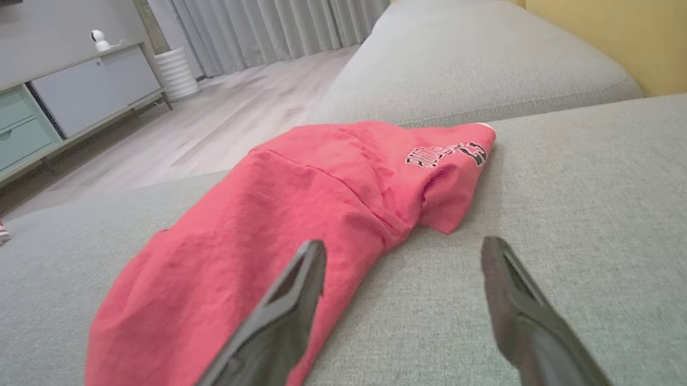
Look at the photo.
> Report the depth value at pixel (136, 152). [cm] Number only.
226.0
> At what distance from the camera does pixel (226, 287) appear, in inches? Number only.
7.5
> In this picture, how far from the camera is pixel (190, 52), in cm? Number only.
397.7
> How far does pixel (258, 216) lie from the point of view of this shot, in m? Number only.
0.225
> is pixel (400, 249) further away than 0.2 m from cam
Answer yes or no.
Yes
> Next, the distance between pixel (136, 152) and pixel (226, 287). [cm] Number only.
233.7
